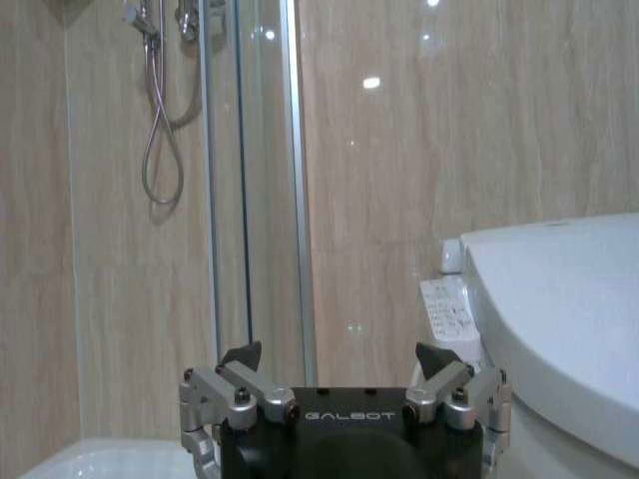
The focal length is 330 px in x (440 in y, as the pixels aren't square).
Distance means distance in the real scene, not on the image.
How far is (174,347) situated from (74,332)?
15.86 inches

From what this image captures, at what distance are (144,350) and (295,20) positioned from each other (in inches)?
37.87

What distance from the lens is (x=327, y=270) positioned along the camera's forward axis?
1014 millimetres

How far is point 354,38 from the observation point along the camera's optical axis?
1.019m

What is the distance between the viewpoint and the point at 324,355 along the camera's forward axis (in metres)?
1.001

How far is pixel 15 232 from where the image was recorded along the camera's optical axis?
1024 millimetres

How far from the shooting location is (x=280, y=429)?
0.131 m

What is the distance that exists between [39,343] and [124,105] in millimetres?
666

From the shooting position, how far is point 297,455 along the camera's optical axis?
121mm

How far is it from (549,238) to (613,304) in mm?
207

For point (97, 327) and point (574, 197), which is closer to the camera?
point (574, 197)

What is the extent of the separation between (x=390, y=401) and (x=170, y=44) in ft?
4.236

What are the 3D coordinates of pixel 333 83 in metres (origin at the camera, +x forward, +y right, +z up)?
(1.029, 0.038, 0.388)

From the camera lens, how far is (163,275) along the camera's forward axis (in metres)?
1.111

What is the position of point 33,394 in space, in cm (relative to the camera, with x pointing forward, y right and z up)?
(104.5, -92.6, -35.5)

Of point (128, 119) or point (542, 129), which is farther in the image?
point (128, 119)

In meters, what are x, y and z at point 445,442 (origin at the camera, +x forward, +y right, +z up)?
(0.123, 0.047, -0.056)

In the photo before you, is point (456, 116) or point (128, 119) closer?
point (456, 116)

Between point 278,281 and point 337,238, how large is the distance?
215 millimetres

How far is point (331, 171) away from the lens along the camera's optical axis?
3.363 ft

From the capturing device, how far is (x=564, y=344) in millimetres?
399
